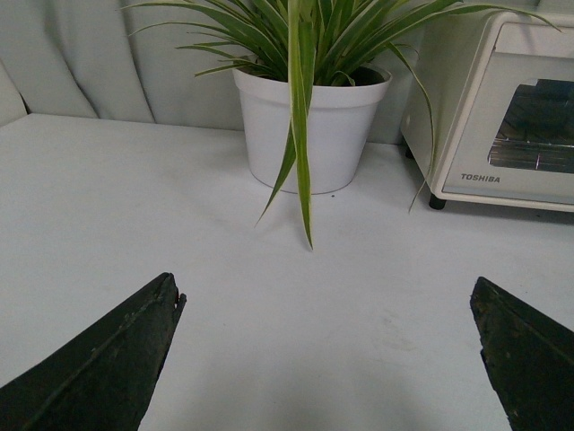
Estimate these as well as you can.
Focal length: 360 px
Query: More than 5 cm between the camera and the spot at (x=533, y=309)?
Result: Yes
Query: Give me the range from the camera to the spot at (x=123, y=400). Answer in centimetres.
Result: 7.4 cm
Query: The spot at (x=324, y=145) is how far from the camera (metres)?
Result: 0.386 m
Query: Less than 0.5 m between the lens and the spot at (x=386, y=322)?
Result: Yes
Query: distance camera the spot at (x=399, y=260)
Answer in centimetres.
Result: 34.1 cm
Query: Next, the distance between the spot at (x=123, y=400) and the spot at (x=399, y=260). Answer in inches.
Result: 11.9 in
